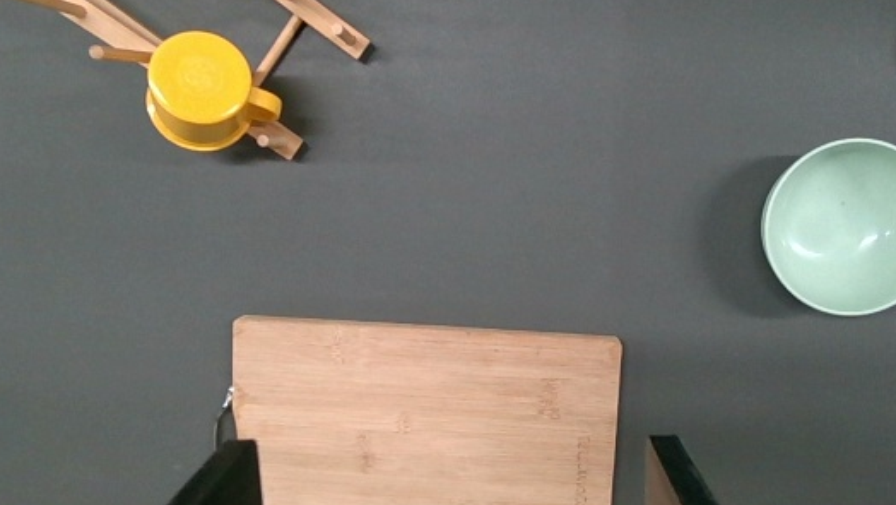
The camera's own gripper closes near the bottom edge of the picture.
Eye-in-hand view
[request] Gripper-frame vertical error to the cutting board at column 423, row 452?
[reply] It's 0.163 metres down.
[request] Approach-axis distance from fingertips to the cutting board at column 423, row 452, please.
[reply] Around 0.389 metres forward.
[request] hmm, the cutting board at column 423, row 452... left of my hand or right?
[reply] left
